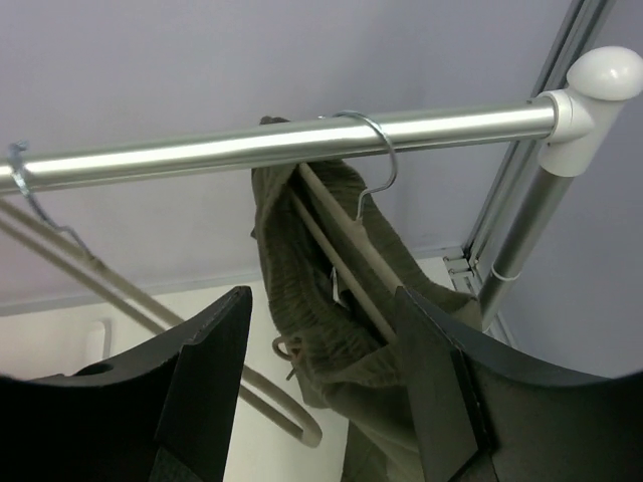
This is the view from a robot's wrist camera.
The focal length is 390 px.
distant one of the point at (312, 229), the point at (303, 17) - The point at (303, 17).
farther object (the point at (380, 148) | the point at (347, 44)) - The point at (347, 44).
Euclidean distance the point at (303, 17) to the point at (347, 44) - 6 cm.
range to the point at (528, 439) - 6 cm.
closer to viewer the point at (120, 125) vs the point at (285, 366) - The point at (120, 125).
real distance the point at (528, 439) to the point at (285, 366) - 60 cm.
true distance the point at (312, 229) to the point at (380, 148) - 15 cm.
